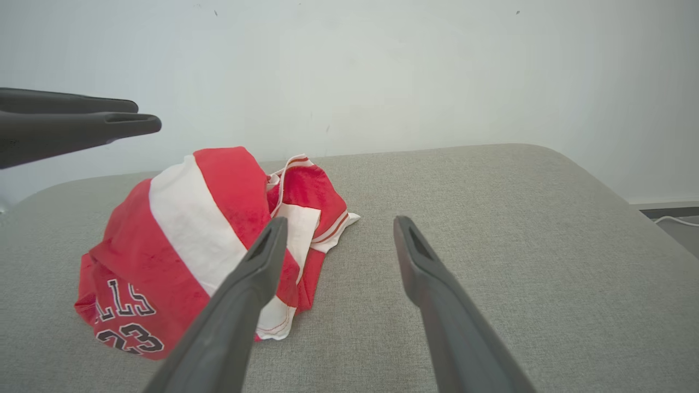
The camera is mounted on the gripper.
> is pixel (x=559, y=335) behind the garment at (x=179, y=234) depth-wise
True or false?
True.
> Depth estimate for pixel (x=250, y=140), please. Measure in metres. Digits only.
0.634
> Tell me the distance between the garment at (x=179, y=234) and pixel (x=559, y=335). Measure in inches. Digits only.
11.8
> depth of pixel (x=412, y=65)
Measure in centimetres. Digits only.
53.1
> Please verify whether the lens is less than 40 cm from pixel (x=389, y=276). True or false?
True.
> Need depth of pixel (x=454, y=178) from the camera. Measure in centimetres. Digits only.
38.4
